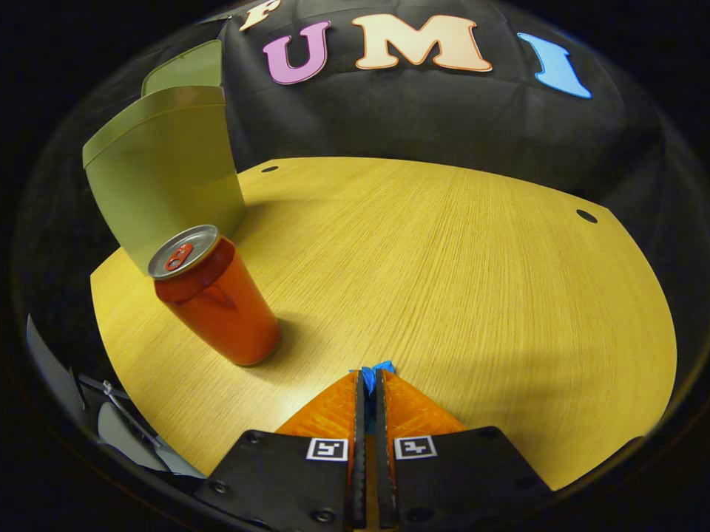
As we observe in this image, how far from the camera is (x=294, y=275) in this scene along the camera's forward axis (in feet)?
0.80

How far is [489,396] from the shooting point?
0.13 metres

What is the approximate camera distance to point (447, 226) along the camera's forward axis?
0.974ft

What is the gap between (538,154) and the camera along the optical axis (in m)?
0.40

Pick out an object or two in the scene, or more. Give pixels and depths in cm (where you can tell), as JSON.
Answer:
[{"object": "bin", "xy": [166, 174]}, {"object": "crumpled blue paper", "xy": [370, 372]}, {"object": "can", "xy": [214, 299], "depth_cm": 12.2}, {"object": "wooden table", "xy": [458, 250], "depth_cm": 25.5}]

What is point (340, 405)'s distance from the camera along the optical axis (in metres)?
0.10

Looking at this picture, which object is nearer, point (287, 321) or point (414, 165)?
point (287, 321)

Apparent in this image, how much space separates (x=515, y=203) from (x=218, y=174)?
0.48 m

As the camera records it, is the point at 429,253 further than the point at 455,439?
Yes

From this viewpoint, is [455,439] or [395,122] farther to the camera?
[395,122]

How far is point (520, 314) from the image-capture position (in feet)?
0.58

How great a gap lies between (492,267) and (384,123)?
1.771ft

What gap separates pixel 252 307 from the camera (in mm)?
150

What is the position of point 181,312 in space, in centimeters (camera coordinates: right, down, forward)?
(-10.4, 2.8, 11.6)

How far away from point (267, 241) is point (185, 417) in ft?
0.82

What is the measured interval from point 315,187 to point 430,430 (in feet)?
1.52

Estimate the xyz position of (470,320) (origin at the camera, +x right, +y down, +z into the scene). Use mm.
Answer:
(95, 49, 181)

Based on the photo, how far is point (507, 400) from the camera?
0.12 metres
